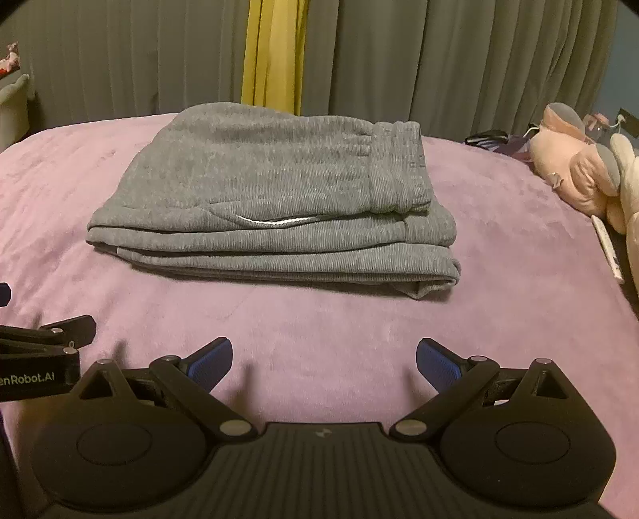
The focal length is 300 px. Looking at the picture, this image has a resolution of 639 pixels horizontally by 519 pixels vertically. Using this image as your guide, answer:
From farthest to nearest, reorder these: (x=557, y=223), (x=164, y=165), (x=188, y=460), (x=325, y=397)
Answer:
1. (x=557, y=223)
2. (x=164, y=165)
3. (x=325, y=397)
4. (x=188, y=460)

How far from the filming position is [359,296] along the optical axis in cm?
25.6

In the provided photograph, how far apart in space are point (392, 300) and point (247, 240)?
13.3 cm

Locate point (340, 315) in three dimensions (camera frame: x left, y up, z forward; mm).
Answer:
(-13, -34, 242)

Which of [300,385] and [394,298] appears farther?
[394,298]

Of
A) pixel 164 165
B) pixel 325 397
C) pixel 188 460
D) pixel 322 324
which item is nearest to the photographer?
pixel 188 460

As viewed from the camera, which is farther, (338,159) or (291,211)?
(338,159)

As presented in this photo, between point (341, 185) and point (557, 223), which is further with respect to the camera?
point (557, 223)

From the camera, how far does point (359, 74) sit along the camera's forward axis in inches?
41.59

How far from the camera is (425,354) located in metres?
0.122

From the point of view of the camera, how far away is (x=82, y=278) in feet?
0.746

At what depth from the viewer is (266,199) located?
246 millimetres

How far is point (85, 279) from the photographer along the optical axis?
0.746ft

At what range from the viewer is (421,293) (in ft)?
0.808

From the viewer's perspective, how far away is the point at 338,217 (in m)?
0.248

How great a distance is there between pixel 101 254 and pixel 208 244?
14.0cm

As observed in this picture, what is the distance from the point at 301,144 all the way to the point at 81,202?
0.300 meters

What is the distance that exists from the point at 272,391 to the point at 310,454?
0.154 metres

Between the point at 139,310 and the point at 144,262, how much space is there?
0.144 feet

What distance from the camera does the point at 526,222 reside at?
0.373 m

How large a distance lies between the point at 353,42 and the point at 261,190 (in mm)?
1124

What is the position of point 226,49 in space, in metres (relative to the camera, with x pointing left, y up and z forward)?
(0.407, 0.928, 0.926)

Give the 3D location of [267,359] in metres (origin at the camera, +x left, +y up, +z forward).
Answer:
(0.042, -0.062, 0.210)
